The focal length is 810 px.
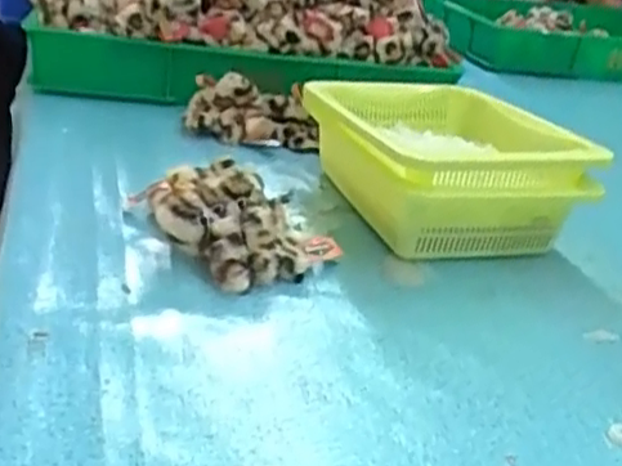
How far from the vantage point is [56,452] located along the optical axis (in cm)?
43.5

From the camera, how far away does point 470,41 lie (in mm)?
1355

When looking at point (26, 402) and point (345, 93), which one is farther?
point (345, 93)

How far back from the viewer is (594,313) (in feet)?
2.153

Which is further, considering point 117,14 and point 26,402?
point 117,14

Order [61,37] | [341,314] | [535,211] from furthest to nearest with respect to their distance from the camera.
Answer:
1. [61,37]
2. [535,211]
3. [341,314]

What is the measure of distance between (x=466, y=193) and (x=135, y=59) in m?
0.438

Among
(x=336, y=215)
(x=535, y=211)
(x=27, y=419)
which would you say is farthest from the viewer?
(x=336, y=215)

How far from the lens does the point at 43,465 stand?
42.6 centimetres

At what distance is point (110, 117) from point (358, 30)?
1.032 feet

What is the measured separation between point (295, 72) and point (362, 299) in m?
0.384

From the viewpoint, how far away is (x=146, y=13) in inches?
35.80

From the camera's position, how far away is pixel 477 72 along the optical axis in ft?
3.981

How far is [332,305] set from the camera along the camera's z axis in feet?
2.012

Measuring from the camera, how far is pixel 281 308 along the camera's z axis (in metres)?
0.605

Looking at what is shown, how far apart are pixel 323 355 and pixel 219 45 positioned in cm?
48.8

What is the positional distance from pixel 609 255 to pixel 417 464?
0.341 m

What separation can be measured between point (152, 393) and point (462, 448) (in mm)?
189

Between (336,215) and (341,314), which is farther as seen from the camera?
(336,215)

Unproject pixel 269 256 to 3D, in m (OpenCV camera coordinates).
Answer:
(-0.032, 0.018, 0.621)

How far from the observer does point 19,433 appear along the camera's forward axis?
445 millimetres

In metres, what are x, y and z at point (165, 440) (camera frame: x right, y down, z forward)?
(-0.082, 0.117, 0.457)

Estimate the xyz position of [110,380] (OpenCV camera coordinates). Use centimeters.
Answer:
(-12.2, 9.0, 49.5)
